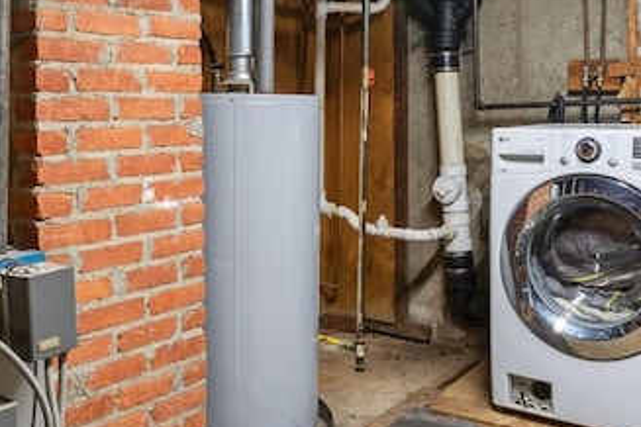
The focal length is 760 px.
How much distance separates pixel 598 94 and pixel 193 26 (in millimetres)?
2004

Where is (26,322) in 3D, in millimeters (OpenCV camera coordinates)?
(-543, 198, 1445)

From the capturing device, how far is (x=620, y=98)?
3.26 m

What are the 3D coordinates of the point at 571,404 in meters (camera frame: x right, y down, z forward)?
(0.88, 0.66, 2.71)

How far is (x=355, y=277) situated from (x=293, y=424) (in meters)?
1.49

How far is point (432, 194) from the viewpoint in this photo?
3.74 meters

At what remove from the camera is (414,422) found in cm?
283

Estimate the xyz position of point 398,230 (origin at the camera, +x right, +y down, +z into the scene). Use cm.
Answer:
(37, 7, 356)

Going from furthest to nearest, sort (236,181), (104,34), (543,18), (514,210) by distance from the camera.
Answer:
(543,18) → (514,210) → (236,181) → (104,34)

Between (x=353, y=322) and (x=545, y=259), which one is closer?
(x=545, y=259)

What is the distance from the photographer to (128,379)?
2058 millimetres

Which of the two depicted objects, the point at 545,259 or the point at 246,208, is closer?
the point at 246,208

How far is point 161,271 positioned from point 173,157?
313 millimetres

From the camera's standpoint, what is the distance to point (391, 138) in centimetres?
375

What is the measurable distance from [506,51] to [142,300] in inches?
88.1

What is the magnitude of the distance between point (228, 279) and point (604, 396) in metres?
1.35

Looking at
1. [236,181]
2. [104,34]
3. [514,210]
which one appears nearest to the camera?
[104,34]

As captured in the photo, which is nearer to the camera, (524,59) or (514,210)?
(514,210)

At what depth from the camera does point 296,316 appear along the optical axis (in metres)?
2.49

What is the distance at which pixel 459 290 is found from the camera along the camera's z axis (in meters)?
3.57

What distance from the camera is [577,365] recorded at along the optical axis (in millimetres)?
2678

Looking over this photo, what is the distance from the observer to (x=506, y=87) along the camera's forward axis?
3.55 metres

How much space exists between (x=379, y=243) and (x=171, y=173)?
1923mm
